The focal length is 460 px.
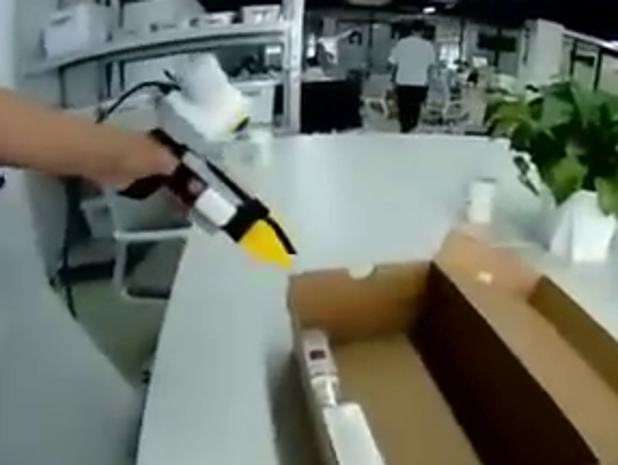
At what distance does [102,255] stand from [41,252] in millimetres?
369

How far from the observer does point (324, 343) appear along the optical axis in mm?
430

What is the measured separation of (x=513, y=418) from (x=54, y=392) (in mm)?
364

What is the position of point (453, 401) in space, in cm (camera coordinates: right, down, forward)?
(12.8, 15.2, 37.3)

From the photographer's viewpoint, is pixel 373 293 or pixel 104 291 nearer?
pixel 373 293

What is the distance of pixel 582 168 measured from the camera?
55.1cm

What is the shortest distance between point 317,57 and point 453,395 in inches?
264.93

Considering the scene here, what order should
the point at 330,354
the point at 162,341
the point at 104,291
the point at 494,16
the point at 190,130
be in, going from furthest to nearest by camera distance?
the point at 494,16 > the point at 104,291 > the point at 162,341 > the point at 330,354 > the point at 190,130

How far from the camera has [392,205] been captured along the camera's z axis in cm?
91.6

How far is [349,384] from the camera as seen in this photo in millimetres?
408

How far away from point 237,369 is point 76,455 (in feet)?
0.625

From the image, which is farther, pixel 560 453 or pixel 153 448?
pixel 153 448

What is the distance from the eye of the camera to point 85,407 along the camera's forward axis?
0.335 meters

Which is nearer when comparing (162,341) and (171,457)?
(171,457)

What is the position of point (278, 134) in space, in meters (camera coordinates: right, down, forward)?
(-0.162, -0.495, 2.258)

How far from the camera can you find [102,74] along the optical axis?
3.049 metres

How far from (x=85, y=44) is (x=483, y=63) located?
562.0cm

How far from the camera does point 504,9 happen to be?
5709 millimetres

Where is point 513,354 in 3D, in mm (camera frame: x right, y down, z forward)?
(151, 88, 303)

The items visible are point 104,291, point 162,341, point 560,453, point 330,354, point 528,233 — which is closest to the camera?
point 560,453

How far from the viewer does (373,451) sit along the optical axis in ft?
0.844

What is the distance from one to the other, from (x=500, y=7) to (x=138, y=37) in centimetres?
561.4

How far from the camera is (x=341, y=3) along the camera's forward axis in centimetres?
623.1
